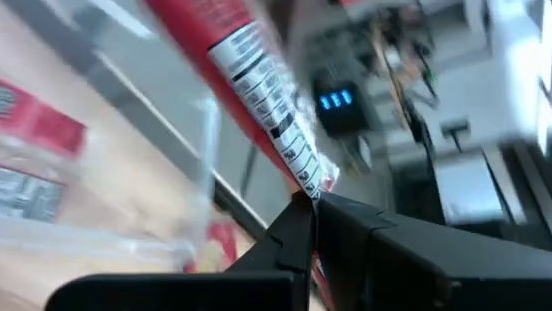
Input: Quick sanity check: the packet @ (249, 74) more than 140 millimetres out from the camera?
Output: no
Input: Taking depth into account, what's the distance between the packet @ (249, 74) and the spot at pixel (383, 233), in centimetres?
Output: Straight line: 4.9 centimetres.
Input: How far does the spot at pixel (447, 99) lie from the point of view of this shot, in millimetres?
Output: Roughly 3696 millimetres from the viewpoint.
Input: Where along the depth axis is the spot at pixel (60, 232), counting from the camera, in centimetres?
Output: It's 30.7 centimetres away.
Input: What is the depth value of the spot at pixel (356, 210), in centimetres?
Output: Maybe 8.0 centimetres.
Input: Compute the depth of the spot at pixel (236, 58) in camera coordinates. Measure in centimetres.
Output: It's roughly 8.0 centimetres from the lens.
